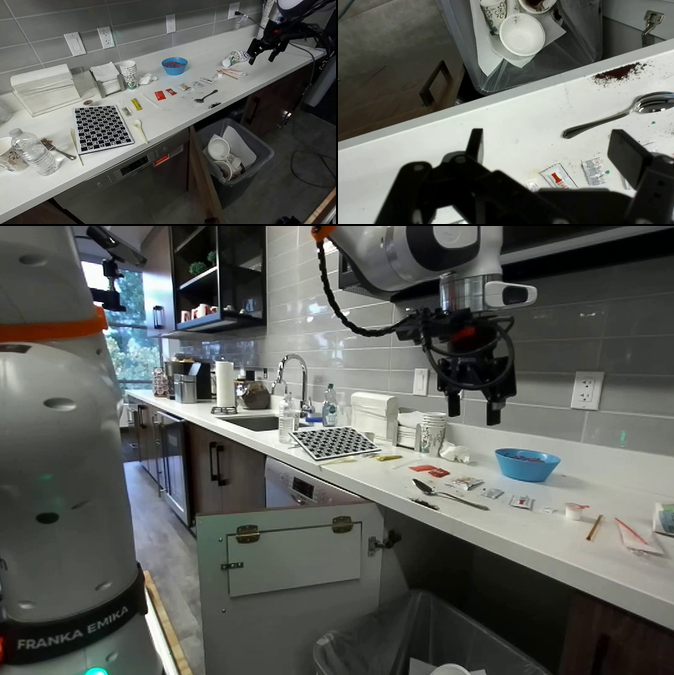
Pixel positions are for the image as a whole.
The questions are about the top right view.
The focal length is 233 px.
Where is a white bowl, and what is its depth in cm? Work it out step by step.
Pixel: (522, 35)
Edge pixels: (505, 18), (538, 51)
Span in the image = sqrt((538 - 505)^2 + (51 - 18)^2) = 47 px
Physical span: about 15.4 cm
Depth = focal length * physical span / span in the image = 233 * 15.4 / 47 = 76.3 cm
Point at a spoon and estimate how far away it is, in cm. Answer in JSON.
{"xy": [627, 112], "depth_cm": 39.3}
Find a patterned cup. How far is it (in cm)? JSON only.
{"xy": [495, 15], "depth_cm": 78.2}
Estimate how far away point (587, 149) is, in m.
0.442
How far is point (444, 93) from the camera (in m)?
0.551
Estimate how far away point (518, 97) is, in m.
0.384
